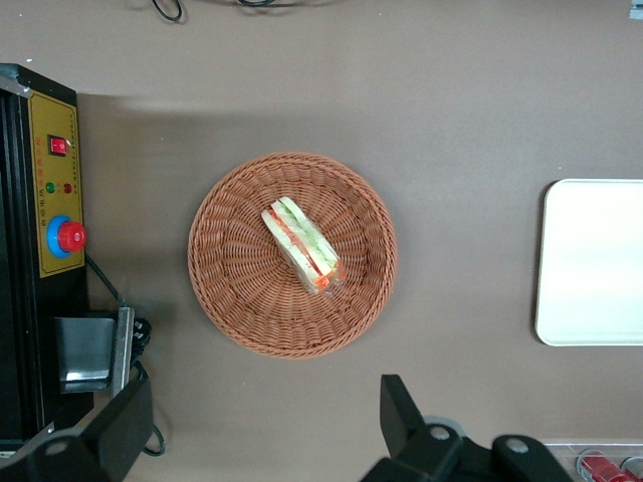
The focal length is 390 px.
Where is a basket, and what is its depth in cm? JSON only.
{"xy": [246, 286], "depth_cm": 59.1}
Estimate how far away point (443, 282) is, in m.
0.61
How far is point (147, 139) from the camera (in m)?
0.57
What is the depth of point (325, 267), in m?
0.47
